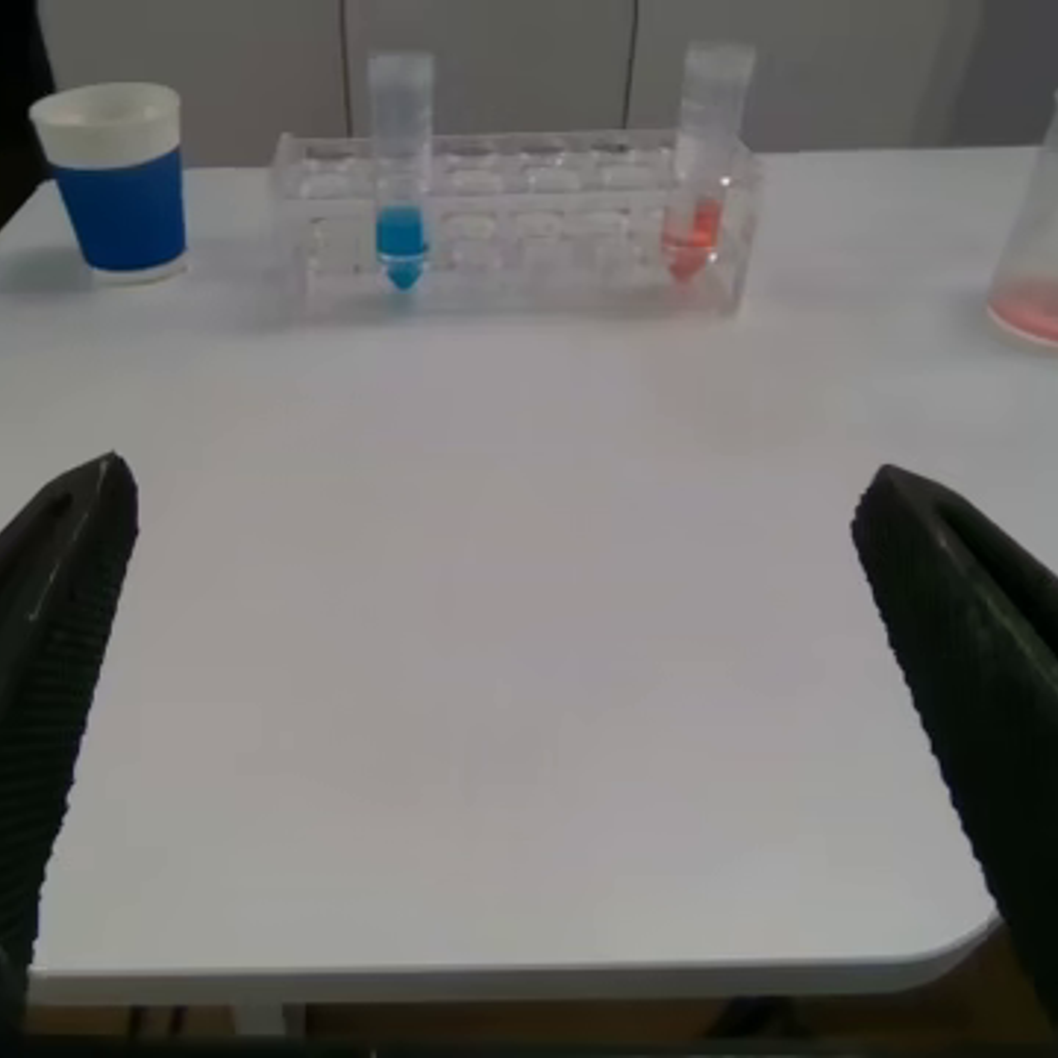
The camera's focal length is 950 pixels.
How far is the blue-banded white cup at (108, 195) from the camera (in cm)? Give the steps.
True size ≈ 10.5 cm
Opposite edges: (103, 86), (112, 280)
Size in the image = sqrt((112 - 103)^2 + (280 - 86)^2) = 194 px
Depth = focal length * true size / size in the image = 950 * 10.5 / 194 = 51.4 cm
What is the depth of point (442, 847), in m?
0.259
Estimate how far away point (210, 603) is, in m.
0.336
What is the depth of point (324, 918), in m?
0.245
